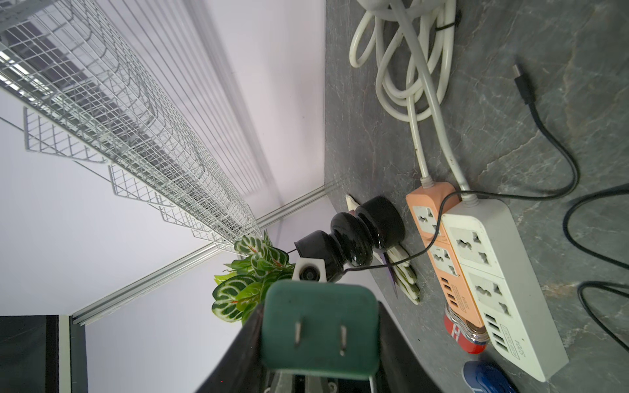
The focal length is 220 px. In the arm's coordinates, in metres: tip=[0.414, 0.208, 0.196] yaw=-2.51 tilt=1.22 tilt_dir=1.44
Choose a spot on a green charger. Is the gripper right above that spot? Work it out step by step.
Green charger: at (320, 306)
Spot straight below the gripper: (603, 138)
Error right in the image ≈ -0.005 m
Error up in the image ≈ 0.022 m, ignoring height (the point only appears below the landing spot because of the viewpoint)
Image right, in the arm's axes = (cos(yaw), sin(yaw)) = (cos(-2.51), sin(-2.51)) = (-0.807, -0.590)
Image up, in the arm's axes = (-sin(yaw), cos(yaw)) = (0.590, -0.807)
Move = error right × image right + error up × image up = -0.005 × (-0.807, -0.590) + 0.022 × (0.590, -0.807) = (0.017, -0.015) m
Goal = tip + move = (0.414, 0.208) + (0.017, -0.015) = (0.431, 0.193) m
Length of the move = √(0.017² + (-0.015)²) = 0.023 m
Lined up (within 0.02 m)? 0.023 ≥ 0.02, so no
